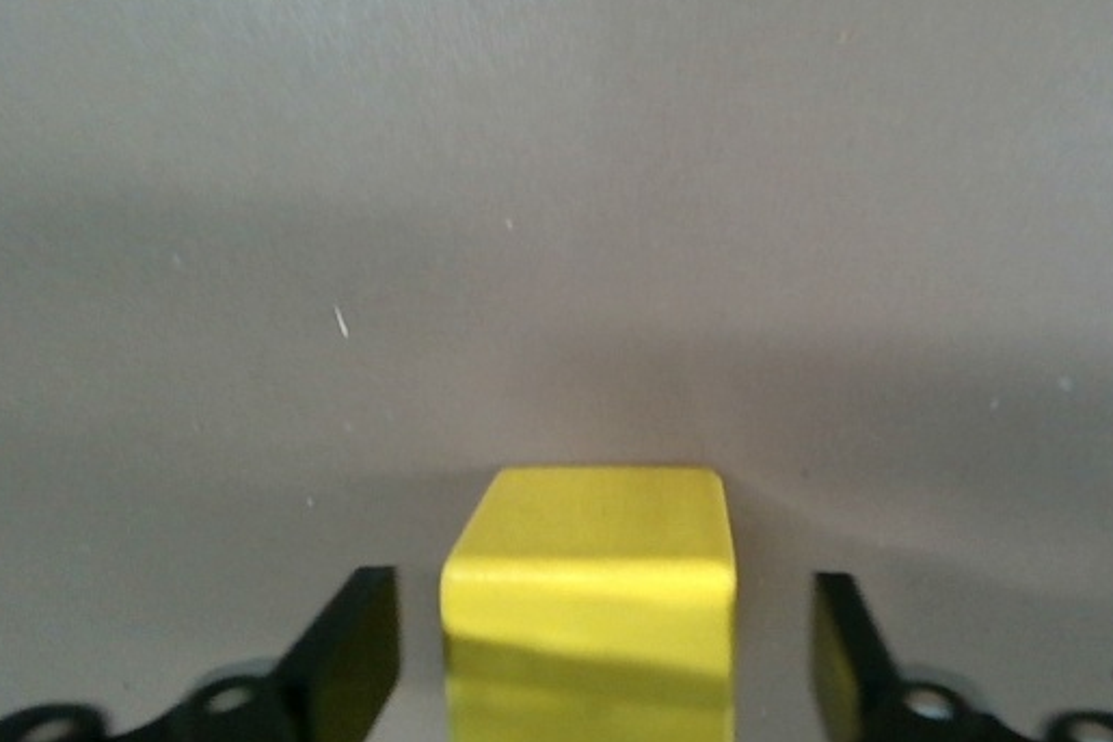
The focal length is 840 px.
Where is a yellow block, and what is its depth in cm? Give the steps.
Pixel: (593, 645)
Endpoints: (444, 640), (735, 640)
Apparent span = 735 − 444 = 291 px
True span ≈ 4.8 cm
Depth = focal length × true span ÷ apparent span = 840 × 4.8 ÷ 291 = 13.9 cm
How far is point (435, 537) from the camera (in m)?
0.193
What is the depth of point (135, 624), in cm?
19.9
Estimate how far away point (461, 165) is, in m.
0.181
